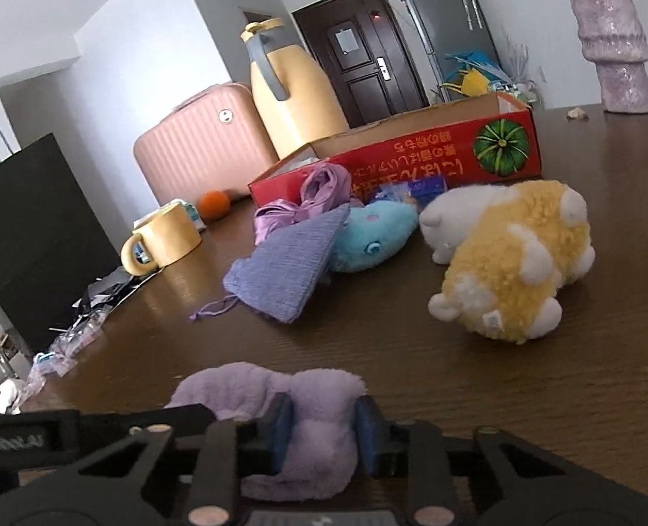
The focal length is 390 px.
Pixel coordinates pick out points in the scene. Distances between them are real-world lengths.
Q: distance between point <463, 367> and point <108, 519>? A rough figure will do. 17 centimetres
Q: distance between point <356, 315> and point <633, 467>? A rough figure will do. 19 centimetres
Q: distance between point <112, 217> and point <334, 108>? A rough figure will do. 380 centimetres
